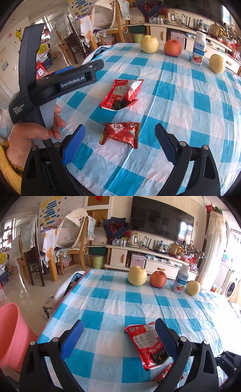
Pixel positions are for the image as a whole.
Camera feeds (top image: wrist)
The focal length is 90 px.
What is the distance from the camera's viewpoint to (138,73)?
27.1cm

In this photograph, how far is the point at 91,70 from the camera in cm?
9.3

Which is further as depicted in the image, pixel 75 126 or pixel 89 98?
pixel 89 98

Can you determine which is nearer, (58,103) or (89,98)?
(89,98)

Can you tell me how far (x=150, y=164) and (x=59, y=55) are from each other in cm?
393.2

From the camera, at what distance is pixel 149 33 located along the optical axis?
1109 millimetres

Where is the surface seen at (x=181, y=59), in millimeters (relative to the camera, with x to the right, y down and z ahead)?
(243, -164, 288)

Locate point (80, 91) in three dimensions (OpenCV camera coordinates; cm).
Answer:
(-13.1, -2.6, 27.7)

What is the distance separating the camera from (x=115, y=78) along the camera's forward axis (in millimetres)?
278

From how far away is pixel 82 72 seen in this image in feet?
0.29

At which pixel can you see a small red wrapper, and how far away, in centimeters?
[121,133], 14.8 centimeters

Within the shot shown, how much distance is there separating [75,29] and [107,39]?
0.69m

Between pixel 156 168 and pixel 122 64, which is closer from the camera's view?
pixel 156 168

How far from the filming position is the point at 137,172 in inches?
4.80

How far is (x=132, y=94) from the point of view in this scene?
0.20 metres

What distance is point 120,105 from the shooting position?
0.18 metres

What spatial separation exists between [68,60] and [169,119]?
7.721ft

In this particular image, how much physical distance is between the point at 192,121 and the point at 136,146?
13.2 centimetres
